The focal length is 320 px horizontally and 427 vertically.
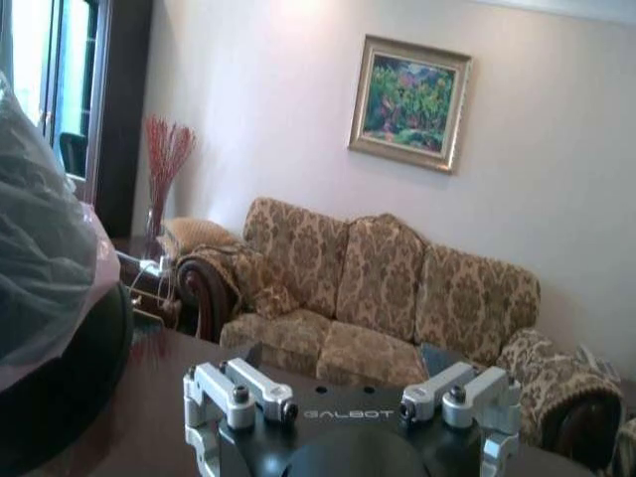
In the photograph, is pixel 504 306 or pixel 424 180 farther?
pixel 424 180

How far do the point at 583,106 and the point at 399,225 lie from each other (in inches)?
55.76

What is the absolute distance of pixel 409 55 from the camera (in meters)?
2.404

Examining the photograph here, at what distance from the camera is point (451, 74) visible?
2.365 m

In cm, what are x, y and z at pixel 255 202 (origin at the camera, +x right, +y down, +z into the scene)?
(-47.8, -22.6, 237.3)

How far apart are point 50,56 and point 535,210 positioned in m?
3.713

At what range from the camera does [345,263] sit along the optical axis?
2275 millimetres

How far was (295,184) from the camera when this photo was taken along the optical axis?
2.610 metres

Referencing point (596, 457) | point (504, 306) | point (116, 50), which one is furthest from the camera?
point (116, 50)

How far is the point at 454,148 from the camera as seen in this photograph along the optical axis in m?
2.392

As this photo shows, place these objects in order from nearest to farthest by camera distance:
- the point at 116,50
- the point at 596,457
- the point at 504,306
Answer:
the point at 596,457 < the point at 504,306 < the point at 116,50

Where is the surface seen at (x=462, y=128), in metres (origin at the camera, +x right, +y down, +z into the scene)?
(1.046, -0.637, 2.389)

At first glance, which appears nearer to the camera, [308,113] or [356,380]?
[356,380]

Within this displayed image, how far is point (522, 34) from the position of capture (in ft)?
7.559

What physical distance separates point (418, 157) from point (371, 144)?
36.6 centimetres

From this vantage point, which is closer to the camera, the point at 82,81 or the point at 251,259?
the point at 251,259

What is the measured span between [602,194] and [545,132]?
0.507 m

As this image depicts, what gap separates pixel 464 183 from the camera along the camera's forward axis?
240.8 cm

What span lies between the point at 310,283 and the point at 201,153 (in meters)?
1.310

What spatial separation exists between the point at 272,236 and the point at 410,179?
42.98 inches

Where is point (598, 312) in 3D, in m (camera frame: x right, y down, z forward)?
(1.979, 0.371, 2.292)

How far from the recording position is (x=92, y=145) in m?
2.408

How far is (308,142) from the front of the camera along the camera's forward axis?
2581 millimetres
